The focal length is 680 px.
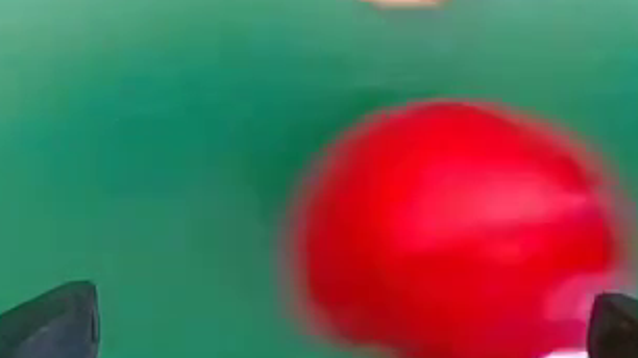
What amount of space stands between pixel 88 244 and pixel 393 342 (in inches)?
3.43

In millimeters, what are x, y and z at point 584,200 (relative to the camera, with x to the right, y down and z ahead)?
(52, 4, 134)

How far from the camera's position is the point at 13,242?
0.172m

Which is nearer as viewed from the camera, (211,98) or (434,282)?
(434,282)

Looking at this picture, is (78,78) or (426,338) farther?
(78,78)

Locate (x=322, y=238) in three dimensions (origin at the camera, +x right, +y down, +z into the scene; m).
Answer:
(0.000, 0.012, 0.141)

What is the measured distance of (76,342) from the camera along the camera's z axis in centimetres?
9.4

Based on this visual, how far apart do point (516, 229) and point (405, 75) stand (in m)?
0.063

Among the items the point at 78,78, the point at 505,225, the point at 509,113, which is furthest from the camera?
the point at 509,113

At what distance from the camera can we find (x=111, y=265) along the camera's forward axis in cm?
17.8

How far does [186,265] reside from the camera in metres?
0.181

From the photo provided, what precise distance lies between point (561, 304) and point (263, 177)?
82 millimetres

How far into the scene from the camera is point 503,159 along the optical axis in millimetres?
134

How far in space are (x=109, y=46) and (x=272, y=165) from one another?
50 mm

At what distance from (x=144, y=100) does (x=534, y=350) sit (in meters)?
0.107

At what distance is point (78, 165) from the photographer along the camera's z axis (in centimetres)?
16.9

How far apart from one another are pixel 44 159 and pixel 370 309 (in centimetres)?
9.1

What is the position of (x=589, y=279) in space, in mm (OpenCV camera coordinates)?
(51, 19, 130)

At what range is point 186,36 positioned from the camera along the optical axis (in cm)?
16.6

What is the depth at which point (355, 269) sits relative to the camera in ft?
0.442

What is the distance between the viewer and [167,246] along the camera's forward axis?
17.9 cm

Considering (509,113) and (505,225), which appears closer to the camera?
(505,225)

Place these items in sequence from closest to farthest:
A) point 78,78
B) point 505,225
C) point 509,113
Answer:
1. point 505,225
2. point 78,78
3. point 509,113
